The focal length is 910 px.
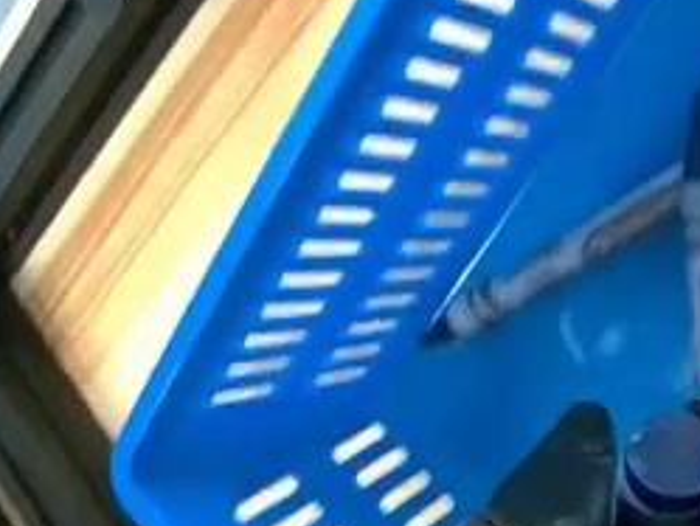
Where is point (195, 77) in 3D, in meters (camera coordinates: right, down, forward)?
(-0.034, -0.042, 0.224)

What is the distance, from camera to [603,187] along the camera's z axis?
0.16 metres

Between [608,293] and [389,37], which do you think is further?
[608,293]

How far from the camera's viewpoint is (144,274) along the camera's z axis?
244mm

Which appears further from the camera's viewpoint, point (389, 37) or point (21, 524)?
point (21, 524)

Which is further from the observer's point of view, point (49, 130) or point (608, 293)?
point (49, 130)

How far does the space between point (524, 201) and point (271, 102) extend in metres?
0.07

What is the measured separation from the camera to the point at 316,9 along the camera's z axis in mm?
201

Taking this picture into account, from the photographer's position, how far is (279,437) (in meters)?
0.18

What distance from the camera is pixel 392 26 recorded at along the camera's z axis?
0.12 m

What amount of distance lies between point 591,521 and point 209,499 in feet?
0.35

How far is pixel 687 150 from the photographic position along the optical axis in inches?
5.70

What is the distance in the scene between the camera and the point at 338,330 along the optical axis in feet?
0.57

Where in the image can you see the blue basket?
(364, 226)

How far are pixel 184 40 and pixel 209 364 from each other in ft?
0.32

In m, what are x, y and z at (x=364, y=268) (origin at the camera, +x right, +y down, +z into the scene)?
(0.003, 0.001, 0.164)

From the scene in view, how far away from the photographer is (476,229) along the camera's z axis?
0.17 meters

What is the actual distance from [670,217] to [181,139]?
0.12 meters
